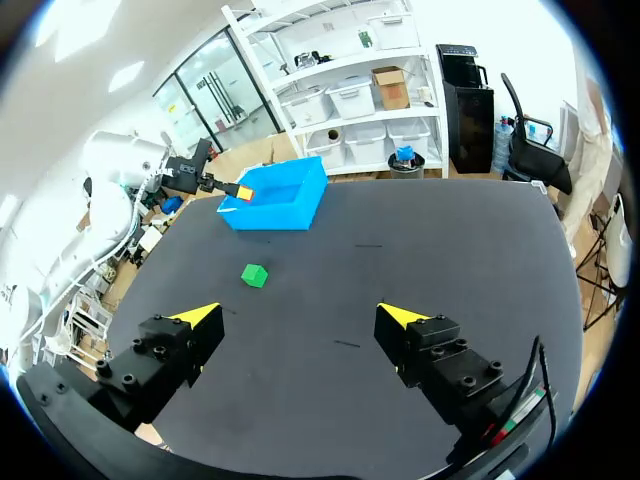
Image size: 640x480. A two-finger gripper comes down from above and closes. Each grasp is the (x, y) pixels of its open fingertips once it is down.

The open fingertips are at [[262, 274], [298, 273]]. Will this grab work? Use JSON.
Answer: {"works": false, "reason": "finger_hits_object"}

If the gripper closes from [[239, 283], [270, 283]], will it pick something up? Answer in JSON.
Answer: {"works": true}

